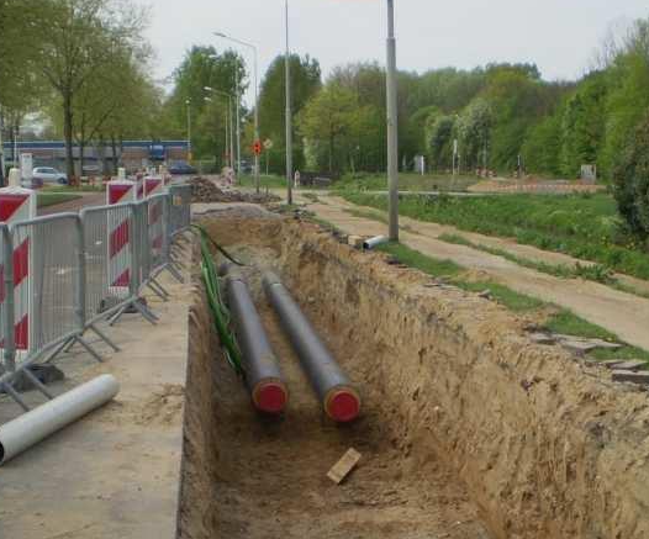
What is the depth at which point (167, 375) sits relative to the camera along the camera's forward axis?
10.4m

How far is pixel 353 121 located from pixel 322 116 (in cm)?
201

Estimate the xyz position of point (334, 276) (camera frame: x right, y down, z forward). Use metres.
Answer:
(0.18, 0.13, 20.89)

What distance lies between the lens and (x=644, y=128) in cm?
2379

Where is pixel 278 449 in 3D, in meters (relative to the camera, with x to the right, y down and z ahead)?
(-0.48, 1.87, 12.87)

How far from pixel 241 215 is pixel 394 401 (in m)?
23.1

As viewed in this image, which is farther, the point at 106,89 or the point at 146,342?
the point at 106,89

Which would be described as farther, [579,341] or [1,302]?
[579,341]

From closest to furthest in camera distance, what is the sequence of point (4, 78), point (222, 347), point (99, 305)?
point (99, 305) → point (222, 347) → point (4, 78)

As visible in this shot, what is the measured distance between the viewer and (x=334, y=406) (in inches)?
509

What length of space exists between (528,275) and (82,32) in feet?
147

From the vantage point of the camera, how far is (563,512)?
7955mm

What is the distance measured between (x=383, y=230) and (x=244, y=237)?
5228mm

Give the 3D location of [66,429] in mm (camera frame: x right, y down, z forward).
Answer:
(-1709, 1060, 8198)

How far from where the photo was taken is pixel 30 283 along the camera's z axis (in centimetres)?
891

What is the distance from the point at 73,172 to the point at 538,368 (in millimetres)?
59298

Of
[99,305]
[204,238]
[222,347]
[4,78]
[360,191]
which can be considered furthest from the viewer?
[360,191]

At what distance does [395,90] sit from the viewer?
76.6 ft

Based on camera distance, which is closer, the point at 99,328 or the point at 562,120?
the point at 99,328

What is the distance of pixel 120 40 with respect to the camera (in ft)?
208

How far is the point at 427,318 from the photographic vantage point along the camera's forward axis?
508 inches

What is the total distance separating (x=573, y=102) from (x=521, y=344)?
58.0 metres

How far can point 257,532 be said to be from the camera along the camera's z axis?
9.95m
